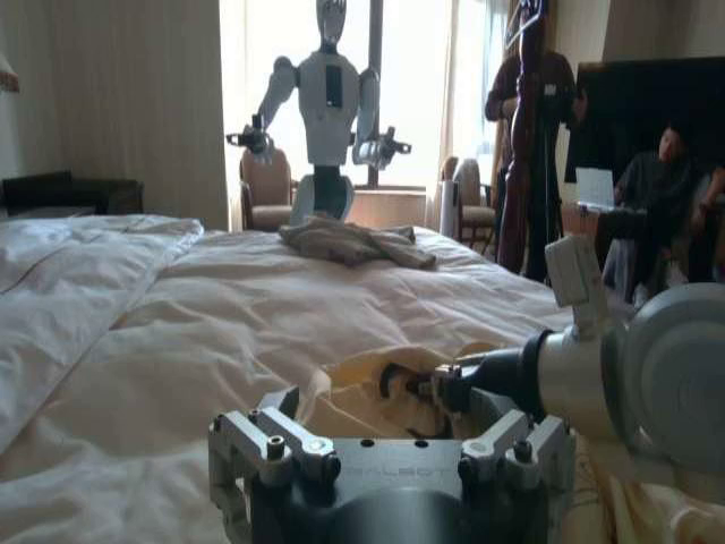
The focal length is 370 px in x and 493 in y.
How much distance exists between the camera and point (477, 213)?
4.086 metres

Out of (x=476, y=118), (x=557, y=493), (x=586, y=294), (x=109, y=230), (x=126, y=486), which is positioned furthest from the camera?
(x=476, y=118)

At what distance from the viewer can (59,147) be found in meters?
2.717

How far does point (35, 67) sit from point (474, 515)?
135.68 inches

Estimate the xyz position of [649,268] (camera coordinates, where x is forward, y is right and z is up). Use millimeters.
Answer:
(3291, 2535, 50)

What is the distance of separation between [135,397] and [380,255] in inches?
31.83

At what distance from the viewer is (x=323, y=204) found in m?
1.808

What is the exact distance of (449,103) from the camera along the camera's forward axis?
469.3 centimetres

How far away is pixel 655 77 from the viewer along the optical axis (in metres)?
3.596

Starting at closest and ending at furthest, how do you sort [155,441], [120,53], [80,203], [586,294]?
[586,294]
[155,441]
[80,203]
[120,53]

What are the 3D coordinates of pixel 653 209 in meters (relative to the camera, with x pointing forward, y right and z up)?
(3.270, 2.549, 0.445)

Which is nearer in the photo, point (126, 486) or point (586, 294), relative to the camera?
point (586, 294)

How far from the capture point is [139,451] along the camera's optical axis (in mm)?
442

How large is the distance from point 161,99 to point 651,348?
345.1cm

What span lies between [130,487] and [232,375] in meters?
0.195

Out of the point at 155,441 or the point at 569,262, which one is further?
the point at 155,441

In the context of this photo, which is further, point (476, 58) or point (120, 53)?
point (476, 58)

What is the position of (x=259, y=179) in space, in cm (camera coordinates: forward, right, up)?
(358.1, -104.9, 70.0)

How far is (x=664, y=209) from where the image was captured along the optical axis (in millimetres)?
3238

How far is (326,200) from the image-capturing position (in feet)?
5.937

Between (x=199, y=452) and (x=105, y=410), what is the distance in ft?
0.511

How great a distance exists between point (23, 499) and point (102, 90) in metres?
3.204

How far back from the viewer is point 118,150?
2.895m
